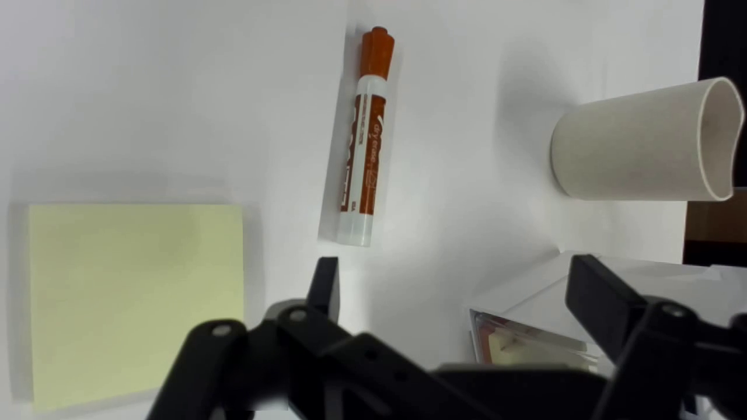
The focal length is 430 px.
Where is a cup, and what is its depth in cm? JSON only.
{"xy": [644, 146], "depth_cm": 27.9}
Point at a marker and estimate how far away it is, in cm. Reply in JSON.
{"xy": [377, 47], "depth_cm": 22.8}
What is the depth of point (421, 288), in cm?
27.2
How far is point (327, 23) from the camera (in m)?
0.227
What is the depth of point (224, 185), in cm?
20.0
